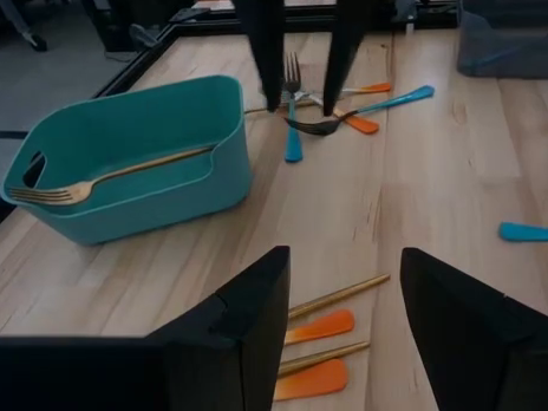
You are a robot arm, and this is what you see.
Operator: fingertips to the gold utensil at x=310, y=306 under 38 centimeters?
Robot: yes
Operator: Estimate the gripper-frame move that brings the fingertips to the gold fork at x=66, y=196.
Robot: 23.1 centimeters to the left, 5.4 centimeters down, 21.8 centimeters forward
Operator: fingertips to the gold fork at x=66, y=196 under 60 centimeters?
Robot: yes
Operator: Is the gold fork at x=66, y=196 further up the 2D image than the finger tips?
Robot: yes
